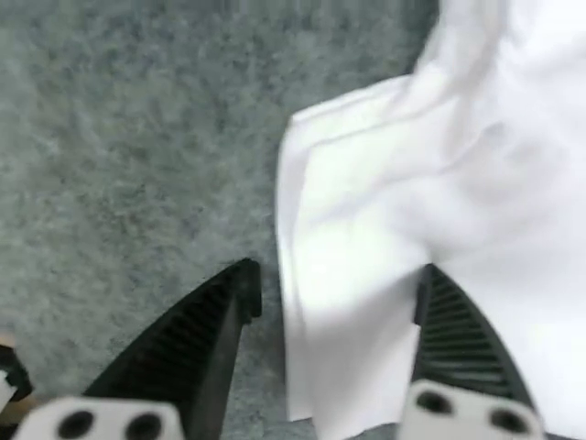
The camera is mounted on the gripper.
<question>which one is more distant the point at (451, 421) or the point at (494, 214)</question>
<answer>The point at (494, 214)</answer>
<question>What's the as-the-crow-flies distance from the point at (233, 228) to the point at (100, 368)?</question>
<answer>Roughly 7.2cm</answer>
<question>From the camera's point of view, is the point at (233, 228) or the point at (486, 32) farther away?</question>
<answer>The point at (233, 228)</answer>
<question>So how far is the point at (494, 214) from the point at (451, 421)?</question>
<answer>Roughly 5.5cm</answer>
